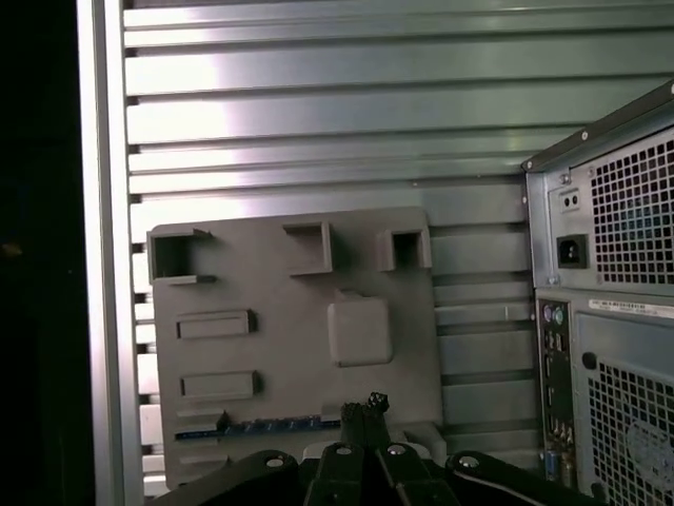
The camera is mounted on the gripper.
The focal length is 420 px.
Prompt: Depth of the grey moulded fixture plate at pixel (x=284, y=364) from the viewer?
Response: 321 millimeters

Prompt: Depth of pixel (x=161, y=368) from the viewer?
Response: 319 millimeters

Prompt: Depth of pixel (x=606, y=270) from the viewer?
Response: 262 millimeters

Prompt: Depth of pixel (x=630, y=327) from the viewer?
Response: 223 millimeters

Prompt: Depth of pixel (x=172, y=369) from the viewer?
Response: 319 millimeters

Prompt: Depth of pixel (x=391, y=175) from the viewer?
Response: 334 millimeters

